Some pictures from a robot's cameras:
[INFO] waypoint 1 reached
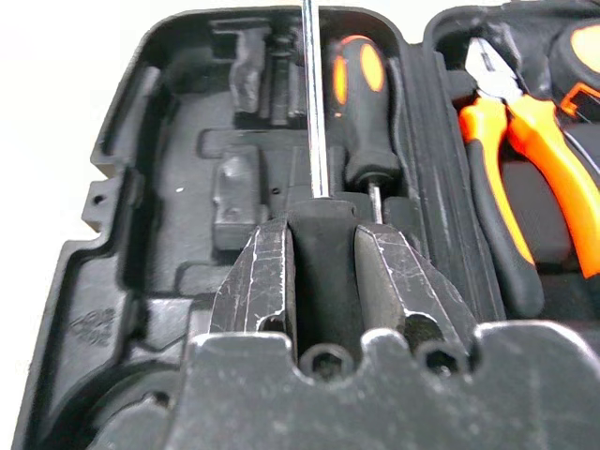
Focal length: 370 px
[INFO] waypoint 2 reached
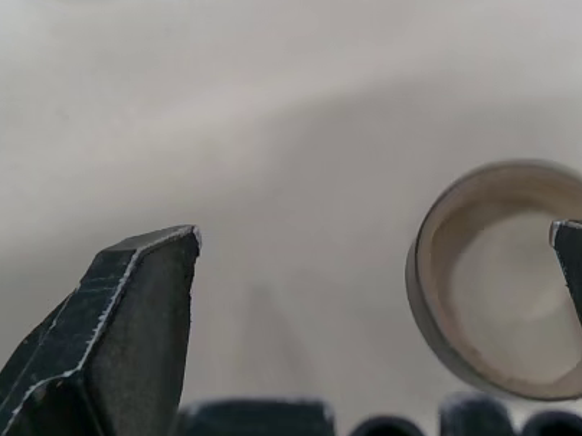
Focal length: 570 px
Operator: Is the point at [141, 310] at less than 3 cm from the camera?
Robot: nope
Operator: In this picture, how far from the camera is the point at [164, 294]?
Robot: 8 cm
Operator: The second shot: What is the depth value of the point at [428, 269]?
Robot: 13 cm
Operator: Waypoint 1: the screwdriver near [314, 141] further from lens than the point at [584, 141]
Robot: nope
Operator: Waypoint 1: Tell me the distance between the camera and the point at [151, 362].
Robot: 13 cm
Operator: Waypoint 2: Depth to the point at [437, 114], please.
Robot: 15 cm
